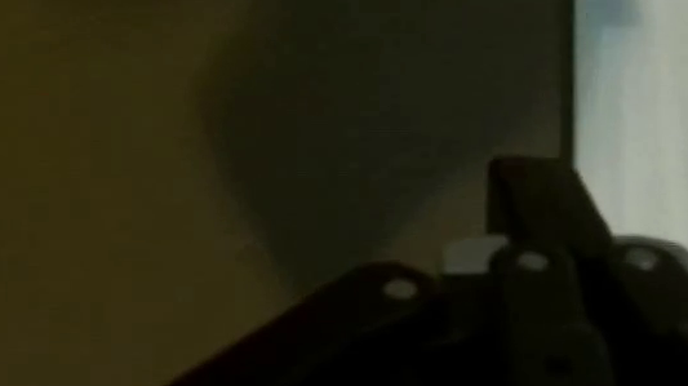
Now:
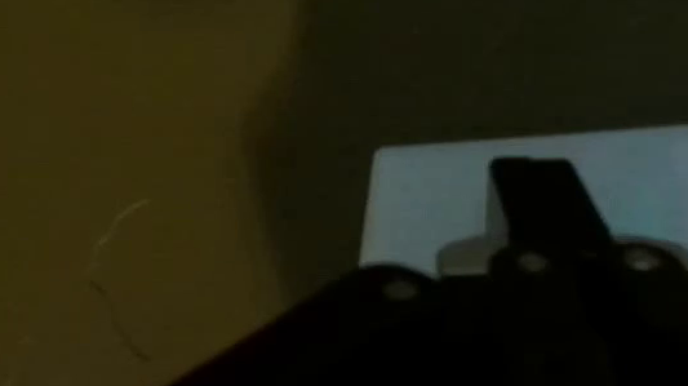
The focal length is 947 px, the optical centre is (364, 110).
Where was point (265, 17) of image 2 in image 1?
[163, 253]
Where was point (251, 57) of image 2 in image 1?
[149, 283]
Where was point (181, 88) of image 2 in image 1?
[89, 299]
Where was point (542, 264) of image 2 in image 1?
on the gripper
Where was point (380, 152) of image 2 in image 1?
hidden
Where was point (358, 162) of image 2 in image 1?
hidden
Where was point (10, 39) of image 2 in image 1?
out of view
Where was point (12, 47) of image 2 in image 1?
out of view
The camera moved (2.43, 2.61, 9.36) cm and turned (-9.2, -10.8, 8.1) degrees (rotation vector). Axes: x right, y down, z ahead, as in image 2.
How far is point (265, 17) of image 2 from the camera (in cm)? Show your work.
Match in image 1: (163, 253)
Lens distortion: small
With the camera's turn undone = (163, 253) rotated by (9.2, 10.8, -8.1) degrees = (356, 112)
Parallax in y = 112 - 17 = 95 px
Pixels from centre = 112 - 110 = 2 px
Depth = (focal length * move down - pixels from centre * move ahead) / parallax = (947 * 2.61 - 2 * 9.36) / 95 = (2471.67 - 18.72) / 95 = 2452.95 / 95 = 25.8 cm
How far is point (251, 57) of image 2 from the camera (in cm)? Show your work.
Match in image 1: (149, 283)
Lens distortion: small
With the camera's turn undone = (149, 283) rotated by (9.2, 10.8, -8.1) degrees = (348, 142)
Parallax in x = 348 - 251 = 97 px
Pixels from centre = 348 - 364 = -16 px
Depth = (focal length * move right - pixels from centre * move ahead) / parallax = (947 * 2.43 - (-16) * 9.36) / 97 = (2301.21 - (-149.76)) / 97 = 2450.97 / 97 = 25.3 cm
